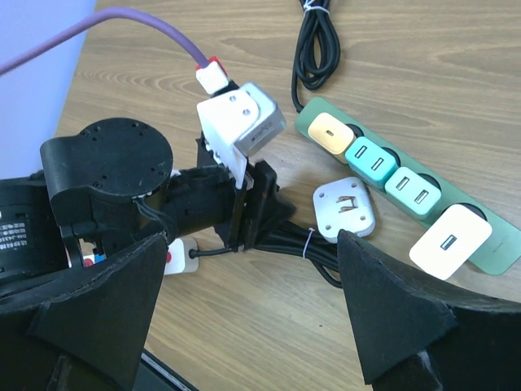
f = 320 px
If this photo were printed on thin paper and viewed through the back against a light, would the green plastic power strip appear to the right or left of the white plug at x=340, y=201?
left
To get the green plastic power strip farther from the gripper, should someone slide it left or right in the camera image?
right
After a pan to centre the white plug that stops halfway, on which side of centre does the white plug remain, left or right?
right
